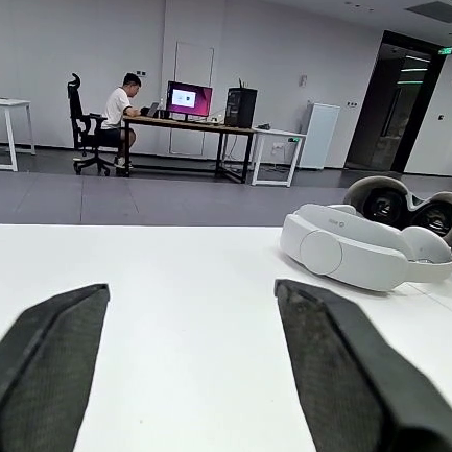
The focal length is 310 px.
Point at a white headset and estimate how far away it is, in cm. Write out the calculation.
Location: (367, 255)
Edges: (284, 225), (449, 274)
Size in pixels = √((449 − 284)² + (274 − 225)²) = 172 px
Real size ≈ 18.9 cm
Distance from the camera = focal length × real size / size in pixels = 310 × 18.9 / 172 = 34.1 cm
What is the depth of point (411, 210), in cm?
43.2
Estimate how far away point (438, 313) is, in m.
0.316
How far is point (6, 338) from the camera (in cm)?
6.4
